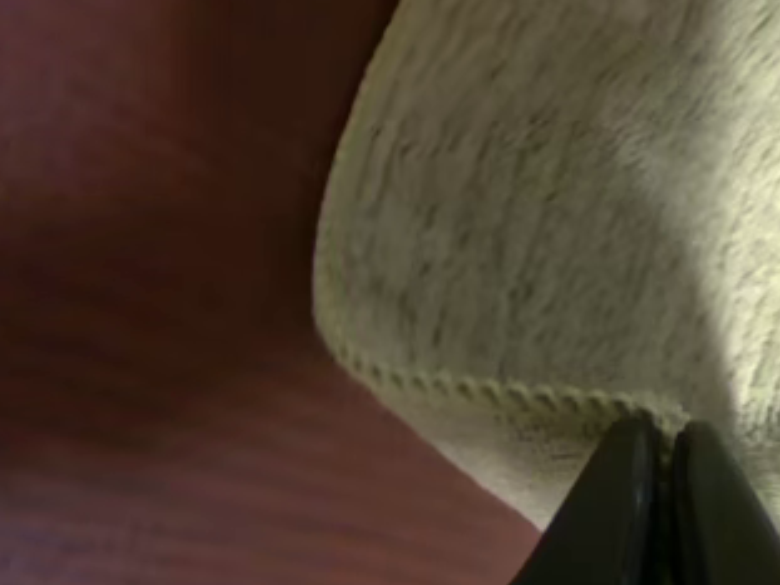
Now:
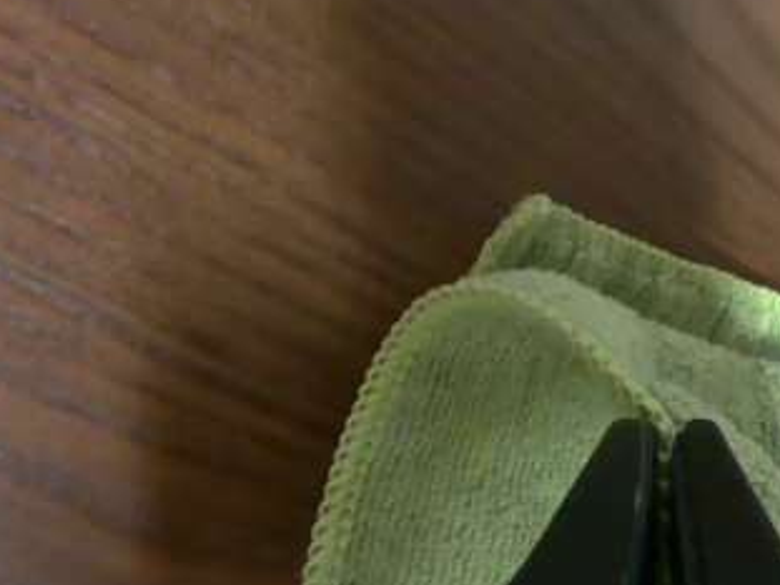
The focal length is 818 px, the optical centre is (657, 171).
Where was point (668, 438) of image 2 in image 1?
on the gripper
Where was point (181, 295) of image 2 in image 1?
out of view
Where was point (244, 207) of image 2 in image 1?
out of view
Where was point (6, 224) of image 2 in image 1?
out of view
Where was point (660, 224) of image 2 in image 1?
out of view
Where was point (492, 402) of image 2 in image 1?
out of view
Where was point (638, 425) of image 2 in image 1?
on the gripper
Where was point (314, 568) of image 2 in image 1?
out of view
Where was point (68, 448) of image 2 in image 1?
out of view
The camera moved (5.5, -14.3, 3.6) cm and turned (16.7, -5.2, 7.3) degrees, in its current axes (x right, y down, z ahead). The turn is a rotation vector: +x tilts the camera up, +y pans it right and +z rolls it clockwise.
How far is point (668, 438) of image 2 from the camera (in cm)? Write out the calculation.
Match in image 1: it moves with the camera, so can't triangulate
Depth ≈ 9.5 cm
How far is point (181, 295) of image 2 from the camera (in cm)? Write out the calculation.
Match in image 1: out of view, so can't triangulate
Depth ≈ 12.5 cm
